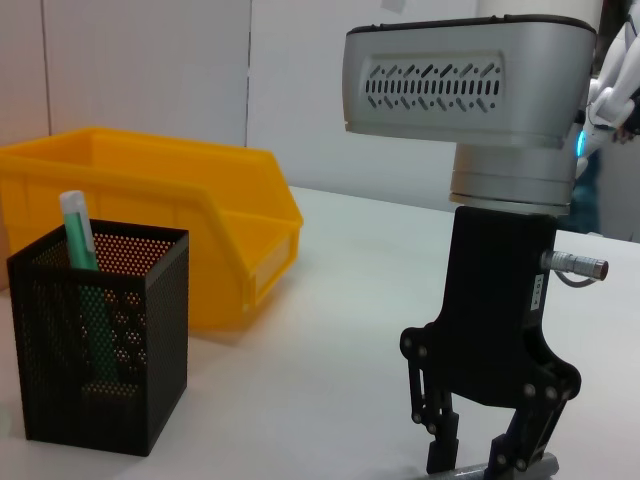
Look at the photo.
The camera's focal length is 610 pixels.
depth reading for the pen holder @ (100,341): 31.8 centimeters
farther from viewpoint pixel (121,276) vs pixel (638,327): pixel (638,327)
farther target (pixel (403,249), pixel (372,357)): pixel (403,249)
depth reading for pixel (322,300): 54.7 centimeters
